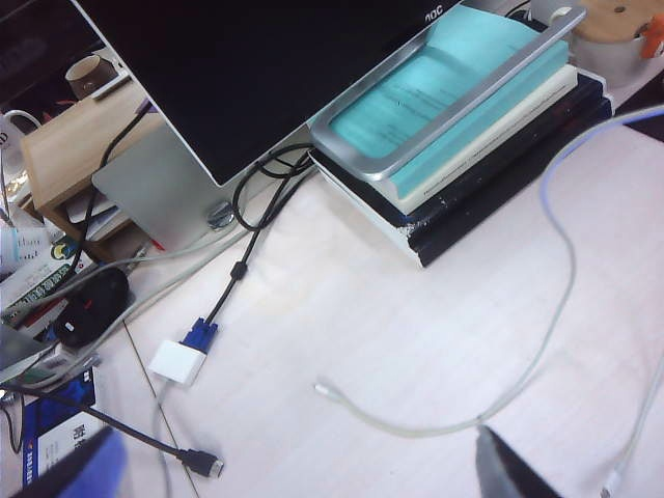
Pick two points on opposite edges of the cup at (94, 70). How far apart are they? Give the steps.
Physical size ≈ 8.9 cm
Opposite edges: (71, 86), (109, 61)
Size in pixels = √((109 − 71)² + (86 − 61)²) = 45 px
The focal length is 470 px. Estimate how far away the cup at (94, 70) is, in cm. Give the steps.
Distance from the camera = focal length × physical size ÷ size in pixels = 470 × 8.9 ÷ 45 = 93.0 cm
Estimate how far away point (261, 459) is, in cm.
46.4
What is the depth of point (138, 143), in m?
0.546
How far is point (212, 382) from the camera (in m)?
0.533
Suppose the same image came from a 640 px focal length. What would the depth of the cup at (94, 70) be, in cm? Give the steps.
Distance from the camera = focal length × physical size ÷ size in pixels = 640 × 8.9 ÷ 45 = 126.6 cm
